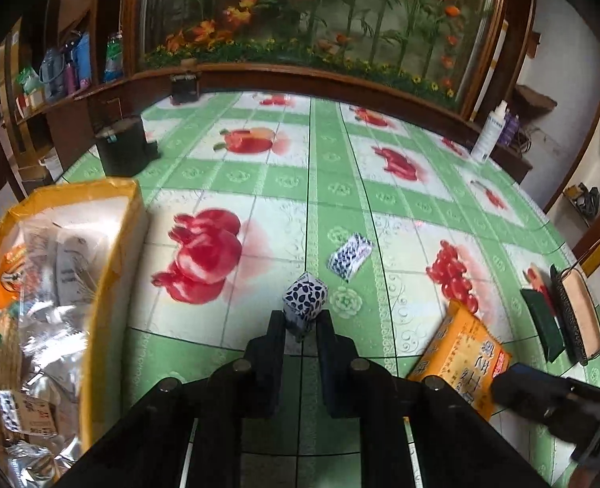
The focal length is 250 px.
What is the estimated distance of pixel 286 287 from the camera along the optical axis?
0.523ft

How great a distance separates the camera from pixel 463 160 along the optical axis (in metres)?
0.422

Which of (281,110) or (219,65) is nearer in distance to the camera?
(281,110)

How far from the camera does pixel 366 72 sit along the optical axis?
942 mm

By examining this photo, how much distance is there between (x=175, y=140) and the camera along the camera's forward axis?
10.85 inches

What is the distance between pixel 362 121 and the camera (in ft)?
1.373

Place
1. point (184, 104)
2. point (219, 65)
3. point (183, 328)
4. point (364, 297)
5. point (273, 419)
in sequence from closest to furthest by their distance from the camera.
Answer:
point (273, 419) < point (183, 328) < point (364, 297) < point (184, 104) < point (219, 65)

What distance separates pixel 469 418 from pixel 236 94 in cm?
57.9

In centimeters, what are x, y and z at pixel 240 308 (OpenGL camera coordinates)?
(-3.7, -4.0, -14.4)

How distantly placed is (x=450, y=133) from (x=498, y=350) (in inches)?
53.80

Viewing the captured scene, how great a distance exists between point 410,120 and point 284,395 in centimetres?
132.2

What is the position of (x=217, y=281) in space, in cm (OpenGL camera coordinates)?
(-5.5, -2.5, -15.4)

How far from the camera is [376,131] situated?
395mm

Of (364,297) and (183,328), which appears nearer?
(183,328)

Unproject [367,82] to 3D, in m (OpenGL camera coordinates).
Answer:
(0.316, 0.767, -0.943)

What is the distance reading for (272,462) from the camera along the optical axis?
8.6cm

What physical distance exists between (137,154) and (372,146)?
31.9 cm

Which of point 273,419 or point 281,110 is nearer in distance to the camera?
point 273,419

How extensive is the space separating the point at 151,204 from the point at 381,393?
22.4cm

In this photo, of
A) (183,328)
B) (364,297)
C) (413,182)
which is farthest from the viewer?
(413,182)

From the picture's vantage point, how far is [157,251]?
161 millimetres

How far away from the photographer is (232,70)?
877 millimetres

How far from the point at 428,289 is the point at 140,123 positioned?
32.2 cm
